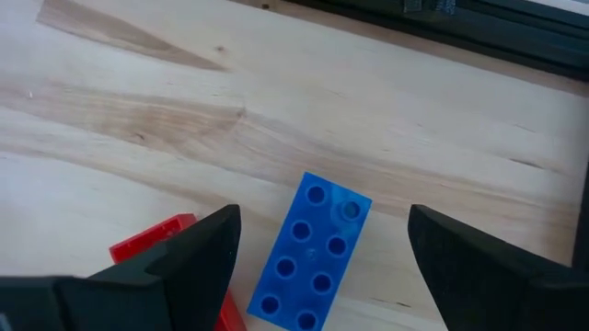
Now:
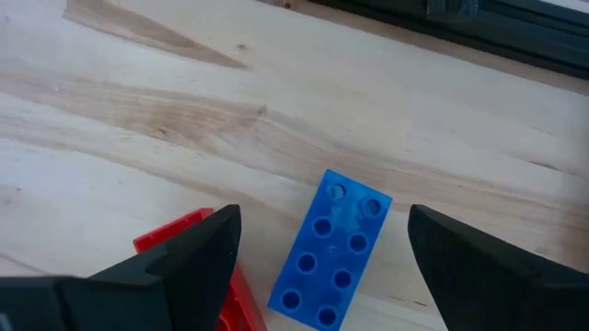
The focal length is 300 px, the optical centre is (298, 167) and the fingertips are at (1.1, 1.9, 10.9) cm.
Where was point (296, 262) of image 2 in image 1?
[275, 267]
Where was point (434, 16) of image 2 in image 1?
[413, 14]
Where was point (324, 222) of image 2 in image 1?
[302, 225]
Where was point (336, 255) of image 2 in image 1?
[315, 258]
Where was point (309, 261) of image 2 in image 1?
[288, 265]
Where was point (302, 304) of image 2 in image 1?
[281, 309]
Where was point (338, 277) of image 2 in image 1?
[317, 280]
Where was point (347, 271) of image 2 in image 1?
[326, 275]
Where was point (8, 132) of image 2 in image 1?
out of view
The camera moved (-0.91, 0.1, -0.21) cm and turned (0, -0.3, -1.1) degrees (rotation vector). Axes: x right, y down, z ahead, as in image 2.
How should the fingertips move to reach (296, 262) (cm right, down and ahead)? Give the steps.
Match in image 1: (275, 267)
Lens distortion: small
Corrected for the turn = (275, 267) rotated by (0, 0.3, 1.1) degrees = (275, 267)
Disparity in x = 275 − 296 = -21 px
Pixels from centre = 275 − 298 = -23 px
Depth = (focal length × move right − pixels from centre × move ahead) / disparity = (300 × (-0.91) − (-23) × (-0.21)) / (-21) = (-273 − 4.83) / (-21) = -277.83 / (-21) = 13.2 cm
Right of the camera = (x − centre x) × depth / focal length = (296 − 298) × 13.2 / 300 = -0.1 cm
Down from the camera = (y − centre y) × depth / focal length = (262 − 167) × 13.2 / 300 = 4.2 cm
Offset = (right, down, depth) − fingertips = (-0.1, 4.2, 13.2) − (1.1, 1.9, 10.9) = (-1.2, 2.3, 2.3) cm
Between the fingers? no
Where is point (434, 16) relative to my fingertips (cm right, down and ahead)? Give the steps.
Match in image 1: (413, 14)
Lens distortion: small
Corrected for the turn = (413, 14) rotated by (0, 0.3, 1.1) degrees = (418, 16)
Disparity in x = 418 − 434 = -16 px
Pixels from centre = 418 − 298 = 120 px
Depth = (focal length × move right − pixels from centre × move ahead) / disparity = (300 × (-0.91) − 120 × (-0.21)) / (-16) = (-273 − (-25.2)) / (-16) = -247.8 / (-16) = 15.5 cm
Right of the camera = (x − centre x) × depth / focal length = (434 − 298) × 15.5 / 300 = 7.0 cm
Down from the camera = (y − centre y) × depth / focal length = (16 − 167) × 15.5 / 300 = -7.8 cm
Offset = (right, down, depth) − fingertips = (7.0, -7.8, 15.5) − (1.1, 1.9, 10.9) = (5.9, -9.7, 4.6) cm
Between the fingers? no
